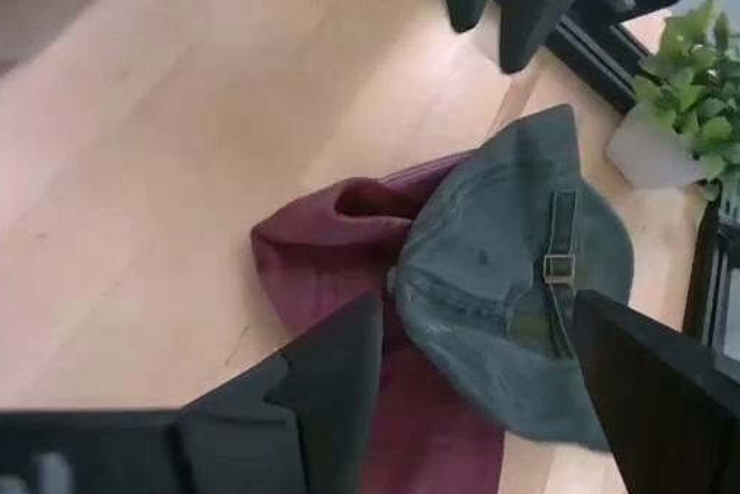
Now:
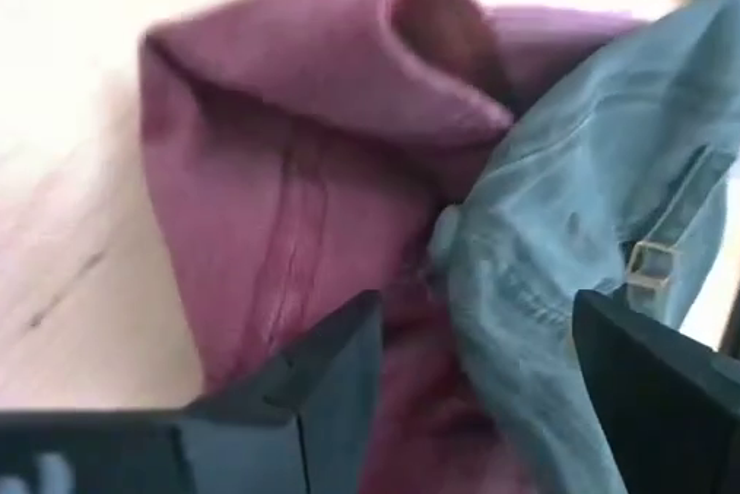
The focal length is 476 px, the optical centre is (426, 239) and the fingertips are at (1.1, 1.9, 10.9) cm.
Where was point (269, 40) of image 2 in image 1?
[294, 221]
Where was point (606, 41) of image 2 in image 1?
[453, 167]
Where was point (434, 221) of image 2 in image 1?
[387, 276]
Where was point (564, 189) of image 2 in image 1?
[460, 241]
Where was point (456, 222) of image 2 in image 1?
[395, 274]
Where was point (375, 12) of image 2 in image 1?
[330, 203]
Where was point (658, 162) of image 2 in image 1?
[534, 211]
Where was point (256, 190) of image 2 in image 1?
[306, 282]
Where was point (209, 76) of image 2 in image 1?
[278, 240]
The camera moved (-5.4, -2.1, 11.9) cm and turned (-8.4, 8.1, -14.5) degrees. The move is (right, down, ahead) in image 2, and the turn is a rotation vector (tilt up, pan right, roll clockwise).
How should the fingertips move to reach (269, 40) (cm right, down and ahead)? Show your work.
In image 1: (294, 221)
Lens distortion: small
Without the rotation = (294, 221) rotated by (8.4, -8.1, 14.5) degrees = (234, 104)
Disparity in y = 104 - 40 = 64 px
Pixels from centre = 104 - 239 = -135 px
Depth = (focal length × move down - pixels from centre × move ahead) / disparity = (476 × (-2.1) - (-135) × 11.9) / 64 = (-999.6 - (-1606.5)) / 64 = 606.9 / 64 = 9.5 cm
Right of the camera = (x - centre x) × depth / focal length = (269 - 426) × 9.5 / 476 = -3.1 cm
Down from the camera = (y - centre y) × depth / focal length = (40 - 239) × 9.5 / 476 = -4.0 cm
Offset = (right, down, depth) - fingertips = (-3.1, -4.0, 9.5) - (1.1, 1.9, 10.9) = (-4.2, -5.9, -1.4) cm
Is that point where the fingertips would close? no
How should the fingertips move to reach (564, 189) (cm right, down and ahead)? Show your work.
In image 1: (460, 241)
Lens distortion: small
Without the rotation = (460, 241) rotated by (8.4, -8.1, 14.5) degrees = (400, 171)
Disparity in x = 400 - 564 = -164 px
Pixels from centre = 400 - 426 = -26 px
Depth = (focal length × move right - pixels from centre × move ahead) / disparity = (476 × (-5.4) - (-26) × 11.9) / (-164) = (-2570.4 - (-309.4)) / (-164) = -2261 / (-164) = 13.8 cm
Right of the camera = (x - centre x) × depth / focal length = (564 - 426) × 13.8 / 476 = 4.0 cm
Down from the camera = (y - centre y) × depth / focal length = (189 - 239) × 13.8 / 476 = -1.4 cm
Offset = (right, down, depth) - fingertips = (4.0, -1.4, 13.8) - (1.1, 1.9, 10.9) = (2.9, -3.3, 2.9) cm
Is that point where the fingertips would close? no
